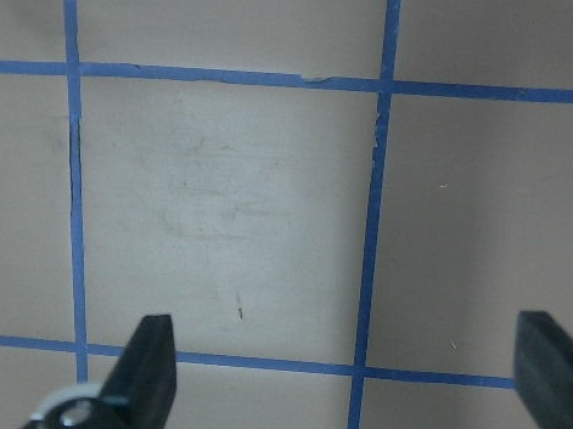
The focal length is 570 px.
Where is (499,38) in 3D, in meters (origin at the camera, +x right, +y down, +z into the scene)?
(0.155, -0.128, 0.404)

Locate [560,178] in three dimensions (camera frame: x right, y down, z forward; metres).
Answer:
(0.209, -0.028, 0.427)

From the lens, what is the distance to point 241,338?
487mm

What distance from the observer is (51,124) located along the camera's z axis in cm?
45.1

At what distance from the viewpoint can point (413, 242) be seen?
451 millimetres

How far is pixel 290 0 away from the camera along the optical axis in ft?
1.344

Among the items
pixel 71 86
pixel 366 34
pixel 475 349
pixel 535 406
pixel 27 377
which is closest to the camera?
pixel 535 406

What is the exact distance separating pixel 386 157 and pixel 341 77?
70 mm

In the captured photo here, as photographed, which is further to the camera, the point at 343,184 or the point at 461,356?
the point at 461,356

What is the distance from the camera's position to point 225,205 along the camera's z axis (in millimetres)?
456

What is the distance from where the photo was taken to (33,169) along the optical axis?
462 mm

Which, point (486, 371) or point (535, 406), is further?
point (486, 371)

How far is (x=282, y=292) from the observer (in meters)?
0.472

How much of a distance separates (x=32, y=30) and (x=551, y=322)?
426 mm

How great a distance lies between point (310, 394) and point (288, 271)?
11.3cm

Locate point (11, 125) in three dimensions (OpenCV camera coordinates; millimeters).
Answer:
(-217, -70, 454)

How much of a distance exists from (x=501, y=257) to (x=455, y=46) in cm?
16.8

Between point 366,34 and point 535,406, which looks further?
point 366,34

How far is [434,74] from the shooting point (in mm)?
415

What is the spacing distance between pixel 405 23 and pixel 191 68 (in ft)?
0.534

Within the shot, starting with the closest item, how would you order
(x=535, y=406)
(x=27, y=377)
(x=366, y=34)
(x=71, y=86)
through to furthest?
(x=535, y=406)
(x=366, y=34)
(x=71, y=86)
(x=27, y=377)

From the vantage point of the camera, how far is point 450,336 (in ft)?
1.542
